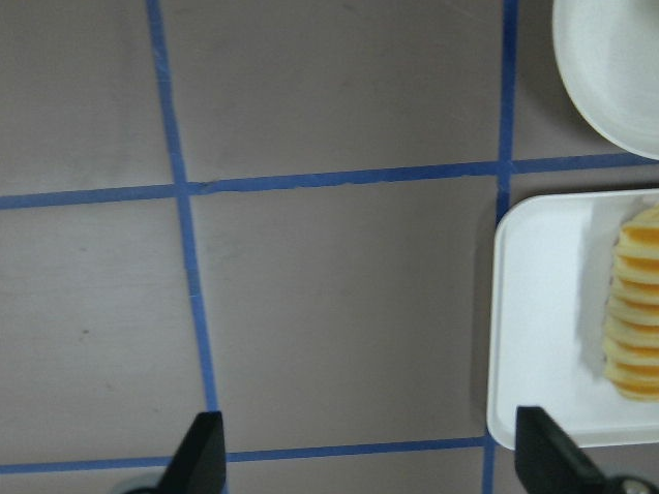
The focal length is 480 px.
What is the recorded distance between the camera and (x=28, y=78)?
0.33 meters

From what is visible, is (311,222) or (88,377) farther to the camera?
(88,377)

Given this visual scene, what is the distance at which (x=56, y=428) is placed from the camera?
1.369ft

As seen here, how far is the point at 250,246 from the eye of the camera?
371mm

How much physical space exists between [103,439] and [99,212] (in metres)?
0.21

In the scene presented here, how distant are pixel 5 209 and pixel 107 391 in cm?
16.7

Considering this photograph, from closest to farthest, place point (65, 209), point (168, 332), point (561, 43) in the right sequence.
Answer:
point (561, 43)
point (65, 209)
point (168, 332)

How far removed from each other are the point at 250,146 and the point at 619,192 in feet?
0.88

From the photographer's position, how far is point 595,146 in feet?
1.15

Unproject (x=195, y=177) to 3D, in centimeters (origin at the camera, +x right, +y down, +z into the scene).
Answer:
(-9.9, -5.1, 35.5)

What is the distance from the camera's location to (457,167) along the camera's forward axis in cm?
35.4

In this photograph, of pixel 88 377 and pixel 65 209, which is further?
pixel 88 377

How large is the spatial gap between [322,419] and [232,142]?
24.4 cm

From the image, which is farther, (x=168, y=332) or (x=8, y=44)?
(x=168, y=332)

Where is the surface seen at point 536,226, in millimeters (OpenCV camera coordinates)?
(157, -15, 365)

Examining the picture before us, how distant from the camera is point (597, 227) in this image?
1.199 ft

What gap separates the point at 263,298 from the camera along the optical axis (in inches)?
15.09

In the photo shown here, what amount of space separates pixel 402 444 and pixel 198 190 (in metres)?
0.28

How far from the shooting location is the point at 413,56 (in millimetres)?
332

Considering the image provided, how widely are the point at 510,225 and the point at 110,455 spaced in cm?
39.3

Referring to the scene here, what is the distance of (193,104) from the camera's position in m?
0.34

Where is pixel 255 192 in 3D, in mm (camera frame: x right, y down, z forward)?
(-55, -40, 358)

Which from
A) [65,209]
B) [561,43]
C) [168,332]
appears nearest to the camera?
[561,43]
